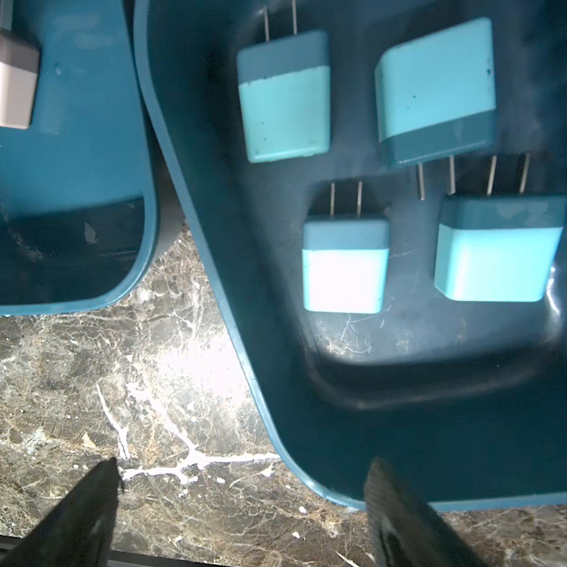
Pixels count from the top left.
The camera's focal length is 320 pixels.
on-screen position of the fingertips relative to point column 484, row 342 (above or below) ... Below
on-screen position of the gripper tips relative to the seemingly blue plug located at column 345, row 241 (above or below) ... Below
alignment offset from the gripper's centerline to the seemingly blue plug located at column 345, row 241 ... Right: 0.052 metres and up: 0.037 metres
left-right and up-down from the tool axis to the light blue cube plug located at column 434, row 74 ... Right: 0.080 metres and up: 0.103 metres
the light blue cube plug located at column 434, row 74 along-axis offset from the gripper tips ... 0.094 metres
